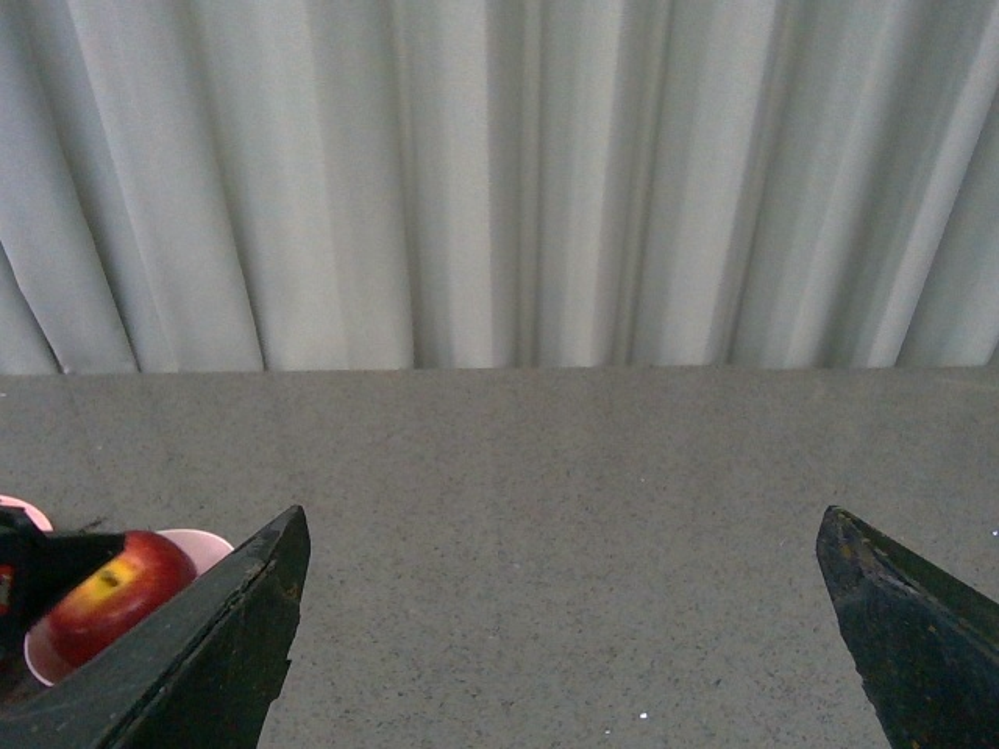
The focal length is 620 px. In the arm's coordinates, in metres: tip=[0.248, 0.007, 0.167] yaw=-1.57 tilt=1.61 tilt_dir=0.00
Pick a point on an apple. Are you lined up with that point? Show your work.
Apple: at (150, 570)
Spot straight below the gripper: below the picture
Offset right in the picture: about -0.219 m
Offset up in the picture: about 0.192 m
Picture right, in the arm's axes = (cos(yaw), sin(yaw)) = (cos(-1.57), sin(-1.57)) = (0.001, -1.000)
Picture up, in the arm's axes = (-sin(yaw), cos(yaw)) = (1.000, 0.001)
Move = offset right * picture right + offset up * picture up = -0.219 * (0.001, -1.000) + 0.192 * (1.000, 0.001) = (0.192, 0.219) m
Goal = tip + move = (0.248, 0.007) + (0.192, 0.219) = (0.440, 0.226) m
Length of the move = sqrt(0.192^2 + 0.219^2) = 0.291 m
Lined up (within 0.02 m)? 0.291 >= 0.02, so no
